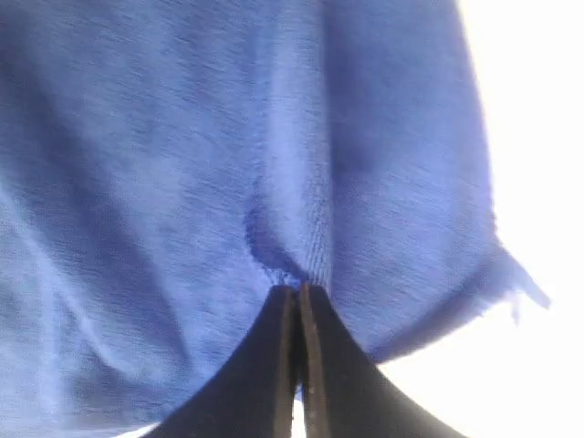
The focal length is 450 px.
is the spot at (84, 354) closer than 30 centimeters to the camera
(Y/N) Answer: Y
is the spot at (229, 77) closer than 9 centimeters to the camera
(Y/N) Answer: N
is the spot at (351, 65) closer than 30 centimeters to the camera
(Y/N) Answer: Y
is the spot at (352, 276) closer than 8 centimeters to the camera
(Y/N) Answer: N
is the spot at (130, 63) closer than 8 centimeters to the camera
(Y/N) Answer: N
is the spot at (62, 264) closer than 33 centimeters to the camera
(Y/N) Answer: Y
